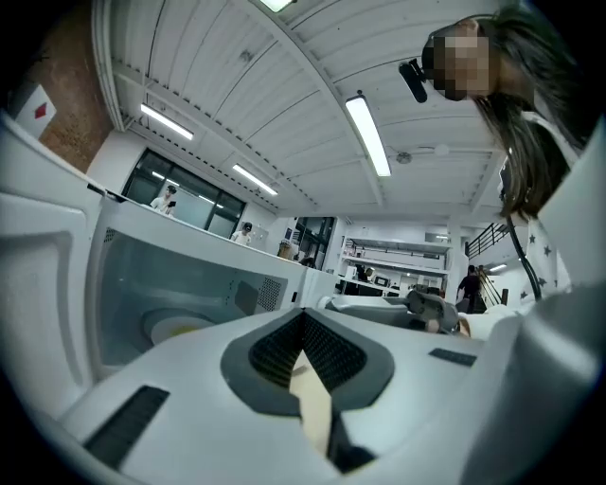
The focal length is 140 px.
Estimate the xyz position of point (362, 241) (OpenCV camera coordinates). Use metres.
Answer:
(1.166, 0.005, 2.703)

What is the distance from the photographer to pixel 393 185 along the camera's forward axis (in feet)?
7.290

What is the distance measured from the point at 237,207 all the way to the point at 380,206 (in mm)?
3763

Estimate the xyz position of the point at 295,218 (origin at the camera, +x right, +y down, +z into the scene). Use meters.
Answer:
(-0.224, -0.698, 4.381)

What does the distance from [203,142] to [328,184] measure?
8.823 ft

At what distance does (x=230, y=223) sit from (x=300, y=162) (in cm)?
264.5

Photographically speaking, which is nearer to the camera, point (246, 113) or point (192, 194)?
point (246, 113)

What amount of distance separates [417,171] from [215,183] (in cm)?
435.2

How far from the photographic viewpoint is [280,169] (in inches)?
107.86

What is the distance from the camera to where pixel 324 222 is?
419.5 centimetres

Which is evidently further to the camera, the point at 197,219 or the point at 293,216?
the point at 293,216

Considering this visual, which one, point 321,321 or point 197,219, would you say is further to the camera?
point 197,219

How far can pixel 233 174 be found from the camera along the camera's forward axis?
3.187 metres

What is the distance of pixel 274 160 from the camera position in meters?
2.519

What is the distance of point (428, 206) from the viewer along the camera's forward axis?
2287mm

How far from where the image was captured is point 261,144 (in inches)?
84.40

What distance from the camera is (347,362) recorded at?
2.36 inches
